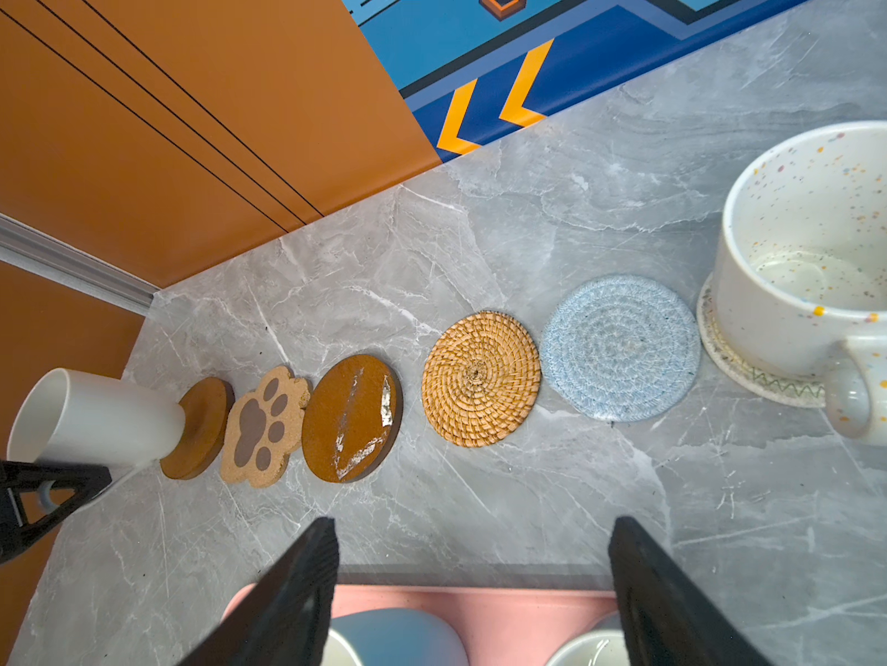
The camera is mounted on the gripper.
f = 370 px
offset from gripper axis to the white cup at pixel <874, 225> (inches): right 8.1; up 1.7
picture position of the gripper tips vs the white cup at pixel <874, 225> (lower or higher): lower
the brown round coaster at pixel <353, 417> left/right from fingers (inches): left 4.3
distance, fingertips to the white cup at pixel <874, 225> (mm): 246
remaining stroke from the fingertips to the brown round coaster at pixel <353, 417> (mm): 205
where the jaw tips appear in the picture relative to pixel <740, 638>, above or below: above
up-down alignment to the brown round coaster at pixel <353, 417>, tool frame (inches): down 5.4
